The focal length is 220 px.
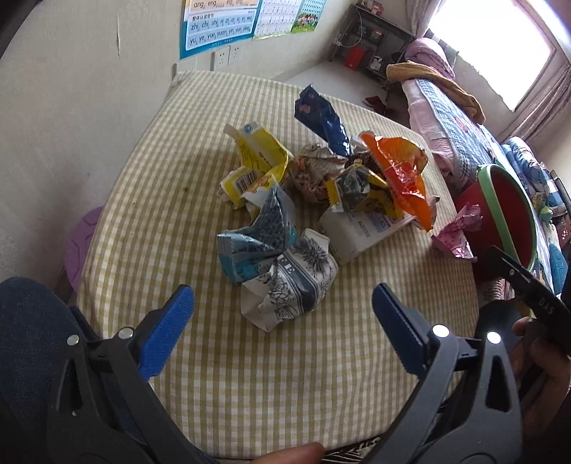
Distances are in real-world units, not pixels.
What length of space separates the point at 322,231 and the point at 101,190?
0.603 m

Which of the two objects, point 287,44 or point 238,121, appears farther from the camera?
point 287,44

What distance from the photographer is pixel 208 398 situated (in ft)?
0.413

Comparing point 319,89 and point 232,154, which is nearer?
point 232,154

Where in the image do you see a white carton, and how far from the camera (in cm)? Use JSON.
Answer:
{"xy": [356, 232], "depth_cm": 19.0}

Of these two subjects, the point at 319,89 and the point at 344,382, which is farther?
the point at 319,89

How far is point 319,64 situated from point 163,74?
171.4 centimetres

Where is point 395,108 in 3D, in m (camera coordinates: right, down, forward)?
(0.745, -0.768, 1.182)

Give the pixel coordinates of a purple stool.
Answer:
(80,246)

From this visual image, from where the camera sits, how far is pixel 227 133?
23.8cm

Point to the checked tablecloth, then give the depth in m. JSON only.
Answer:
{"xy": [250, 374], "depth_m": 0.146}

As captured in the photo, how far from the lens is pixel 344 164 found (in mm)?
224

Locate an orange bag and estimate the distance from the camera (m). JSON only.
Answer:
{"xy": [399, 171], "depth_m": 0.198}

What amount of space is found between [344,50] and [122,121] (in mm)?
2308

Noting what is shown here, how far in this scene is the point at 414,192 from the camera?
193 mm

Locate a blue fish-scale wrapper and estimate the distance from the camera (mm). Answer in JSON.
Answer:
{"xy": [257, 239], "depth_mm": 163}

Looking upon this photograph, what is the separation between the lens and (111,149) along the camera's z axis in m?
0.417

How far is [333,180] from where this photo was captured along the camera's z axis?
189 mm

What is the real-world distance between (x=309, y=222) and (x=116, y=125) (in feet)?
1.763

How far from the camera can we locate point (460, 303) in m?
0.235

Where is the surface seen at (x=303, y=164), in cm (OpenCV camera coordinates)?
(1.8, -5.8, 20.7)

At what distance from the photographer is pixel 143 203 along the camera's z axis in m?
0.187
